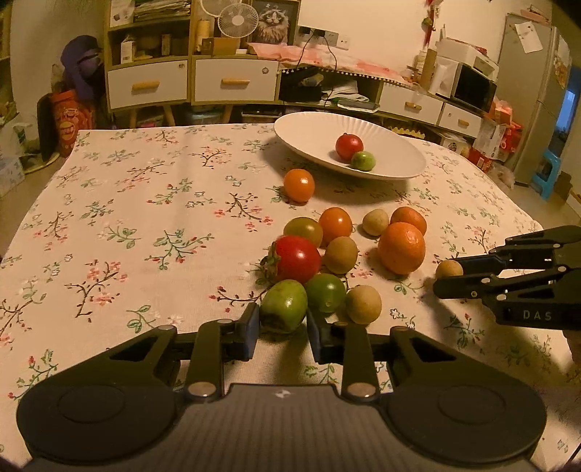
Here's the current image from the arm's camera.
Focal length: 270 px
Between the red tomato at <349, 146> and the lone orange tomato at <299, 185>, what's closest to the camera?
the lone orange tomato
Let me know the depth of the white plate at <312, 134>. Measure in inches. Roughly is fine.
15 in
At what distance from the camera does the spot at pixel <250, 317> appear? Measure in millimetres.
125 mm
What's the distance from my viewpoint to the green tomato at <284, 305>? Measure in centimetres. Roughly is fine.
15 cm
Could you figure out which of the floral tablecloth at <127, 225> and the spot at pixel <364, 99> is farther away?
the spot at pixel <364, 99>
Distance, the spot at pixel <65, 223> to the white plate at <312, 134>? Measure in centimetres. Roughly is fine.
34 cm
